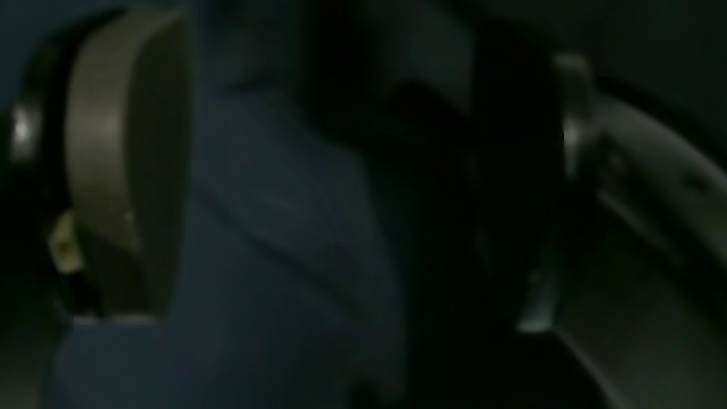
The range offset of point [260, 119] beyond point [712, 100] is 48 mm.
Point [430, 218] has a depth from the camera of 201 mm.
Taking depth into account, point [430, 218] and point [260, 119] are 60 mm apart.
Going straight from point [712, 100] to point [115, 387] covers 215 mm.
In terms of distance to the camera, between point [115, 387] and point [300, 136] the larger belongs to point [115, 387].
Measured in 3D, the distance from point [300, 136] to point [208, 181] is 38 mm.
From the viewpoint of this photo, point [208, 181] is 228 mm away.
